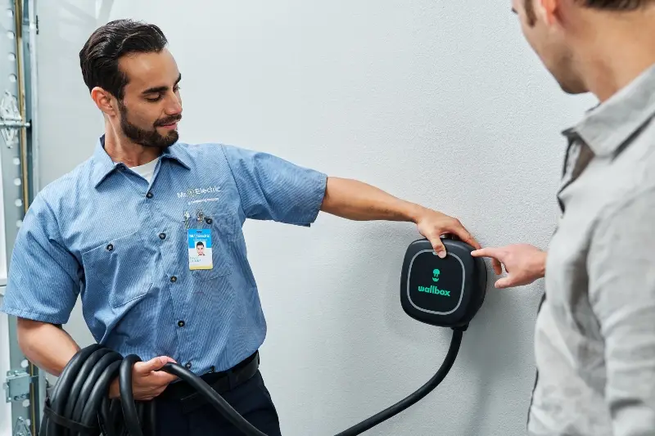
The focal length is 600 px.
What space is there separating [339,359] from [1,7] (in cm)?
147

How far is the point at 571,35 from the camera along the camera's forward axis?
1.79 feet

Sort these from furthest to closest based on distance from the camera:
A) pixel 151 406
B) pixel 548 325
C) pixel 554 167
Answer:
pixel 151 406, pixel 554 167, pixel 548 325

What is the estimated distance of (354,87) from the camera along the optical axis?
1.25m

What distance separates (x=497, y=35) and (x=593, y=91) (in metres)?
0.51

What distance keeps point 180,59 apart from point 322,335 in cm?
91

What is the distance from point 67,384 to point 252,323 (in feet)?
1.26

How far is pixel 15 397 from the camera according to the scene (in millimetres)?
1832

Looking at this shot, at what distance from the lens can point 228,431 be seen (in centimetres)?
127

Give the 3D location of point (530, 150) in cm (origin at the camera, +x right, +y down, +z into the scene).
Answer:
(34, -11, 101)

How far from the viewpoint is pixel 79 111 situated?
2117mm

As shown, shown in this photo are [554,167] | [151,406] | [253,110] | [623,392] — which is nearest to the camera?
[623,392]

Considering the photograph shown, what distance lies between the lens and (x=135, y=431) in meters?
1.08

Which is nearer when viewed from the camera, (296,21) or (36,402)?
(296,21)

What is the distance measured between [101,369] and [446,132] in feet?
2.58

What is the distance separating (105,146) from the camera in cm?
137

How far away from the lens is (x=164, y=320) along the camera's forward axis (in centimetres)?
123

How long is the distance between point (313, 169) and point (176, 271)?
1.19 ft

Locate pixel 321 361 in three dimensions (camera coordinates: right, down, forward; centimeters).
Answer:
(-1, 34, 142)

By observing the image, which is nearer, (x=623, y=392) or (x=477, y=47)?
(x=623, y=392)

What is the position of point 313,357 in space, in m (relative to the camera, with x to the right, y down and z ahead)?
(-0.03, 0.34, 1.44)

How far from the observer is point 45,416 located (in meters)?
1.15

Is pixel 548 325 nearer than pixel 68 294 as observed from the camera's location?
Yes
